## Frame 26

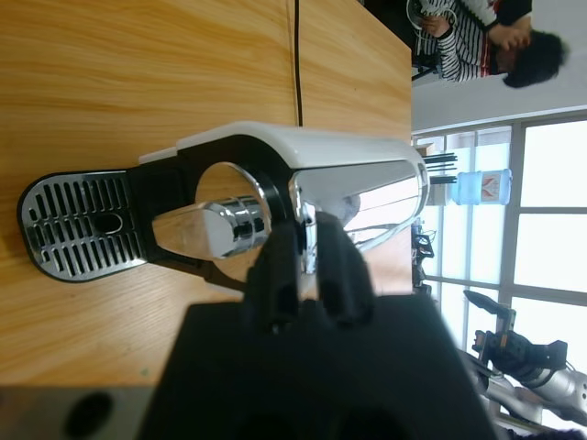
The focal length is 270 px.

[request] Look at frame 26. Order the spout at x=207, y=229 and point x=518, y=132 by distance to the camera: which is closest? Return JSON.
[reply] {"answer": "spout at x=207, y=229"}
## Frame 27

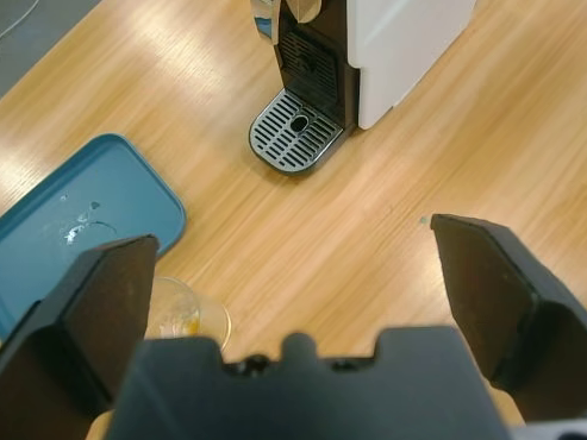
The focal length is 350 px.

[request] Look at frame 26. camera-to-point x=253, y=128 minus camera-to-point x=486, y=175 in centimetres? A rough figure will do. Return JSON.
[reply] {"answer_cm": -183}
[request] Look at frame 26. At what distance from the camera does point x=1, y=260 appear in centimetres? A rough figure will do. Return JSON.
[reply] {"answer_cm": 19}
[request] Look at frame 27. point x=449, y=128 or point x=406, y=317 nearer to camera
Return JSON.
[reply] {"answer": "point x=406, y=317"}
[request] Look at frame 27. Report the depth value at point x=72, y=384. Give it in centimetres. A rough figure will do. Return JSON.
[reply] {"answer_cm": 7}
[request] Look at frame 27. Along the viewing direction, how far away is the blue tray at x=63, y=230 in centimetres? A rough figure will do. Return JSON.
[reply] {"answer_cm": 40}
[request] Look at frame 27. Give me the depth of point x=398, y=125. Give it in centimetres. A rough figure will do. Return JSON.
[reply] {"answer_cm": 39}
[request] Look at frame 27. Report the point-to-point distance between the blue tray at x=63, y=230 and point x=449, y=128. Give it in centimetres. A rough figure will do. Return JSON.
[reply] {"answer_cm": 44}
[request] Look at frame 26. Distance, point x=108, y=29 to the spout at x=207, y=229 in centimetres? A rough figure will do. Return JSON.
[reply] {"answer_cm": 24}
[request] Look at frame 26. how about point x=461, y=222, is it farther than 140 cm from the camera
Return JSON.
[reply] {"answer": true}
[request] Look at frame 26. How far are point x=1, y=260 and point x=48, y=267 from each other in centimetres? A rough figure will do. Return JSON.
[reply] {"answer_cm": 3}
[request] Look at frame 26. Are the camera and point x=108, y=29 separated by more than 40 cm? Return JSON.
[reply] {"answer": false}
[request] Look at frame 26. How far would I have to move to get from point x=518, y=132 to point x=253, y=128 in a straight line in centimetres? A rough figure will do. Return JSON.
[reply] {"answer_cm": 246}
